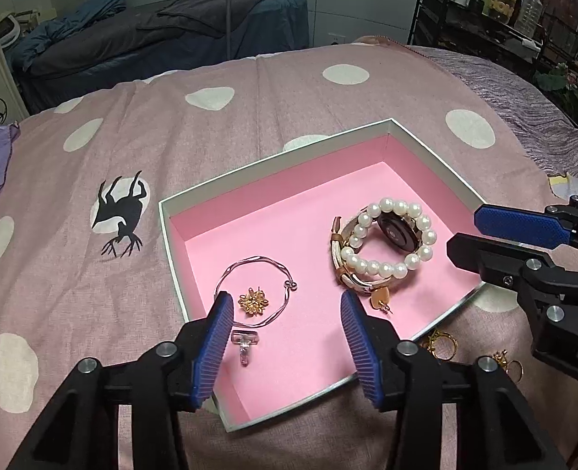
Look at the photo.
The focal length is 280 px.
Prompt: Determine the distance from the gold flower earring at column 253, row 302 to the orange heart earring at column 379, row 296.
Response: 8.2 cm

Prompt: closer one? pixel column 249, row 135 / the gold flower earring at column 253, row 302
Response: The gold flower earring at column 253, row 302

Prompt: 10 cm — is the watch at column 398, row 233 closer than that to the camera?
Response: No

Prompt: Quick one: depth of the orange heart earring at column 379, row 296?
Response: 17.4 cm

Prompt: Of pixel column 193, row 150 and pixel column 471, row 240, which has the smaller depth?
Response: Pixel column 471, row 240

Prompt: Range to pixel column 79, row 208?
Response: 22.6 cm

